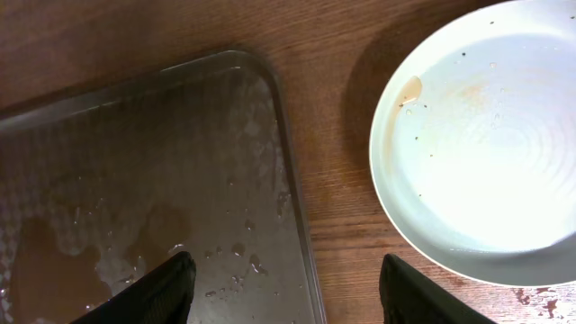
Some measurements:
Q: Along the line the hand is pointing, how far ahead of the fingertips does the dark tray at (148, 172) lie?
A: 7.4 inches.
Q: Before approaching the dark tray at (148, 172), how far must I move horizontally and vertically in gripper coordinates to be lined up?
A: Left: 5.5 inches, then down: 2.4 inches.
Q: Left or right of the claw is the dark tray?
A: Left.
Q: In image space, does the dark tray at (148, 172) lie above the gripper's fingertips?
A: Yes.
